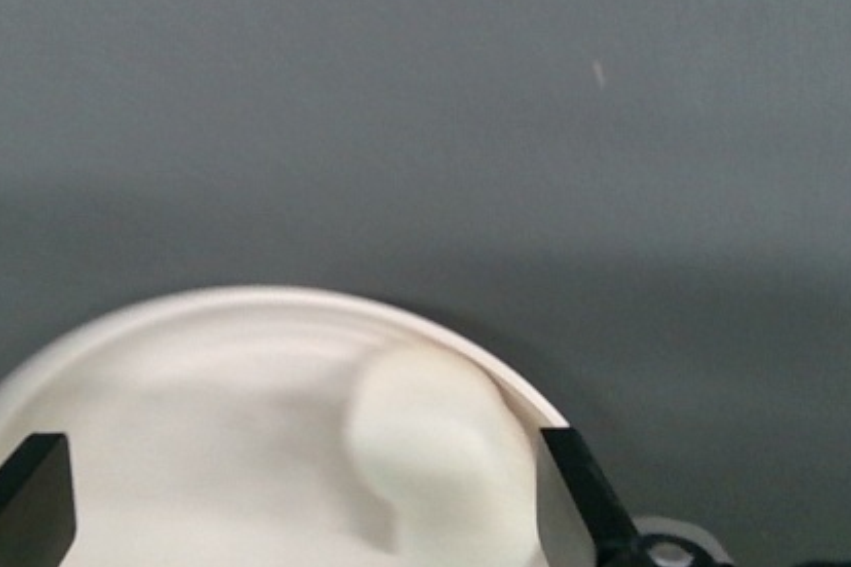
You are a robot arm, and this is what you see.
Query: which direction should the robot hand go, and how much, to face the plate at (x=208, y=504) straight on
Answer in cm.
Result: 3.5 left, then 4.2 down
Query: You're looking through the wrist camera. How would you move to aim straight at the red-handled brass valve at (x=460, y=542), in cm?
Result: No red-handled brass valve in view
